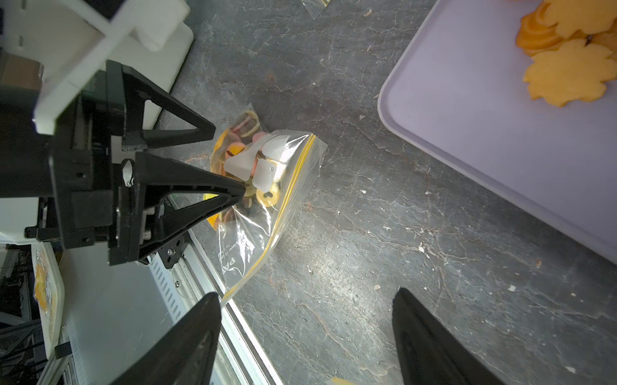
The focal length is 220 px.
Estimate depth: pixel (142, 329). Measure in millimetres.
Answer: 398 millimetres.
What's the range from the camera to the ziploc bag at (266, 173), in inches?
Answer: 7.6 inches.
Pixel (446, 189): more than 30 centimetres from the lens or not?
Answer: No.
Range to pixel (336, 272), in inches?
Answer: 9.2 inches.
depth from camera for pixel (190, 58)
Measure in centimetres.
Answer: 40.3 centimetres.
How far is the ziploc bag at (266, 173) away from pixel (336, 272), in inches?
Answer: 5.0 inches.
